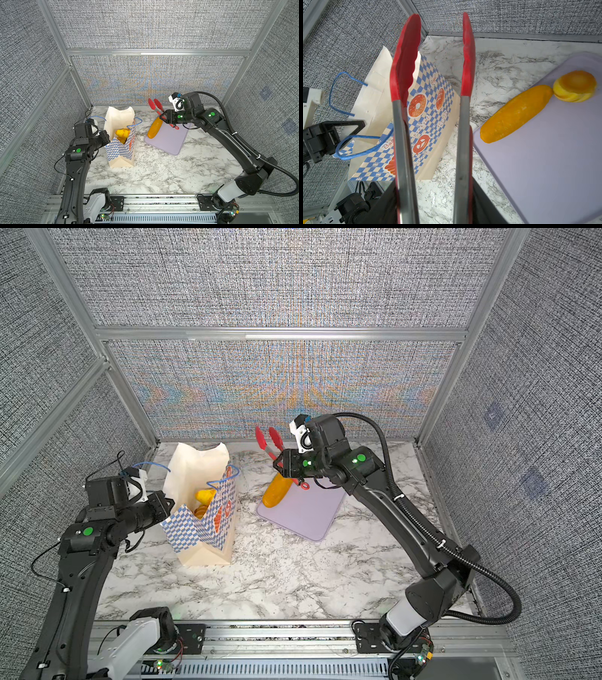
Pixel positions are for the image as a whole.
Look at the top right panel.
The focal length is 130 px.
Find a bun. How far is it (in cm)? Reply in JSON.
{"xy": [574, 86], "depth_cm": 29.4}
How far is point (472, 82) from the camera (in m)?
0.090
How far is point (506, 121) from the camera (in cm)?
34.1
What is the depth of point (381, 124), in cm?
34.9
